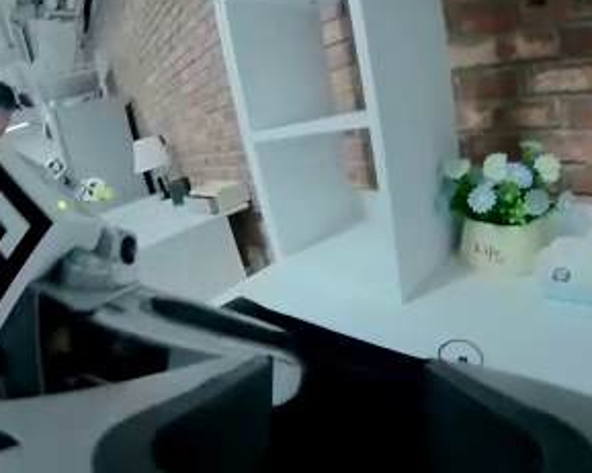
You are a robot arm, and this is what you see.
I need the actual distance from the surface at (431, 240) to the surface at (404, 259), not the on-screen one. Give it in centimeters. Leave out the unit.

7.5

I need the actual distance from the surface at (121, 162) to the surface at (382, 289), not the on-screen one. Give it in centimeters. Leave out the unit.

230.4

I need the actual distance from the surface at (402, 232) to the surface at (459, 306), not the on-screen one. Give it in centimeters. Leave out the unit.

12.7

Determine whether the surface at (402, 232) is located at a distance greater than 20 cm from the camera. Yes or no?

Yes

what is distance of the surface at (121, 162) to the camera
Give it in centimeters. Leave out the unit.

215.8

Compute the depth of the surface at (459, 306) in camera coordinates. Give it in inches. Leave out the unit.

14.5

